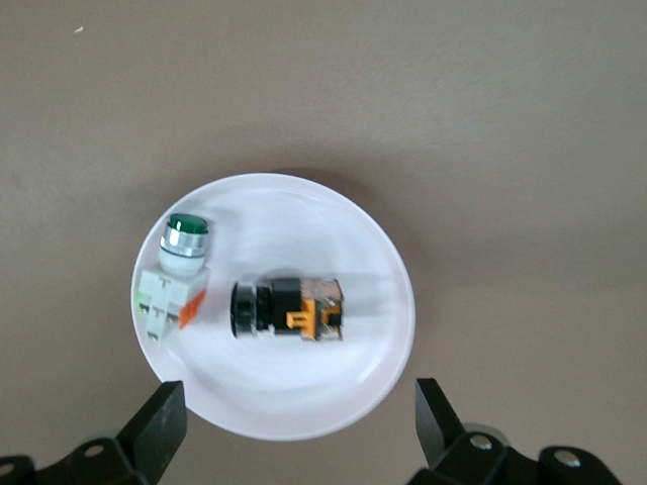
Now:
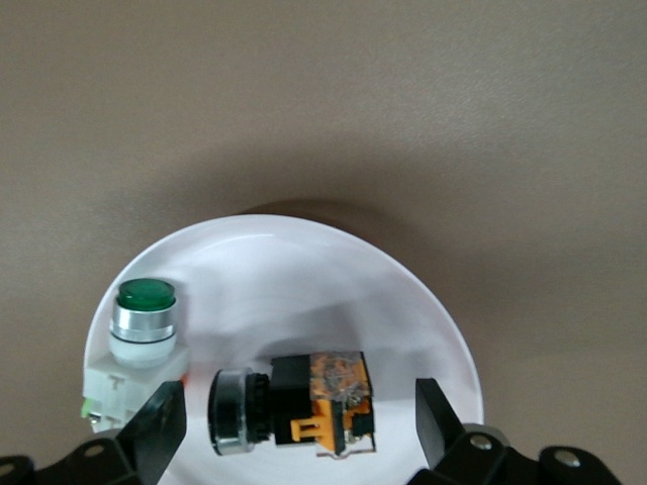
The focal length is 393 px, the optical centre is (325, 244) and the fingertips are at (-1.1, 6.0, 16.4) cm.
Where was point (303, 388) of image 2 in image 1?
[296, 292]
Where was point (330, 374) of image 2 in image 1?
[314, 289]
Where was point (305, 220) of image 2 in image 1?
[308, 181]
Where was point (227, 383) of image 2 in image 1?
[244, 290]
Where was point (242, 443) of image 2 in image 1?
[252, 329]
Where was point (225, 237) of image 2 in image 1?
[248, 189]
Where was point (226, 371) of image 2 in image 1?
[242, 282]
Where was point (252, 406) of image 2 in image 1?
[261, 304]
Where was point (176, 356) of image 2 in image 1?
[202, 272]
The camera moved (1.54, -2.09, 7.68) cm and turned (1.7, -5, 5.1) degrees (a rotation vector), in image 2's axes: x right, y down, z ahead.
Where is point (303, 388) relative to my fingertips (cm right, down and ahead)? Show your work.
In image 1: (296, 292)
Lens distortion: small
Without the rotation = (296, 292) rotated by (-1.7, 5, -5.1) degrees = (335, 305)
Shift in y = 305 - 388 = -83 px
Pixels from centre = 305 - 244 = 61 px
Depth = (focal length · move down - pixels from centre · move ahead) / shift = (393 · (-2.09) - 61 · 7.68) / (-83) = (-821.37 - 468.48) / (-83) = -1289.85 / (-83) = 15.5 cm
Right of the camera = (x - centre x) · depth / focal length = (303 - 325) · 15.5 / 393 = -0.9 cm
Down from the camera = (y - centre y) · depth / focal length = (388 - 244) · 15.5 / 393 = 5.7 cm
Offset = (right, down, depth) - fingertips = (-0.9, 5.7, 15.5) - (-1.1, 6.0, 16.4) = (0.2, -0.3, -0.9) cm
Between the fingers? yes
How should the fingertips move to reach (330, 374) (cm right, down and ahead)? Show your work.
In image 1: (314, 289)
Lens distortion: small
Without the rotation = (314, 289) rotated by (-1.7, 5, -5.1) degrees = (353, 300)
Shift in y = 300 - 374 = -74 px
Pixels from centre = 300 - 244 = 56 px
Depth = (focal length · move down - pixels from centre · move ahead) / shift = (393 · (-2.09) - 56 · 7.68) / (-74) = (-821.37 - 430.08) / (-74) = -1251.45 / (-74) = 16.9 cm
Right of the camera = (x - centre x) · depth / focal length = (330 - 325) · 16.9 / 393 = 0.2 cm
Down from the camera = (y - centre y) · depth / focal length = (374 - 244) · 16.9 / 393 = 5.6 cm
Offset = (right, down, depth) - fingertips = (0.2, 5.6, 16.9) - (-1.1, 6.0, 16.4) = (1.3, -0.4, 0.5) cm
Between the fingers? maybe
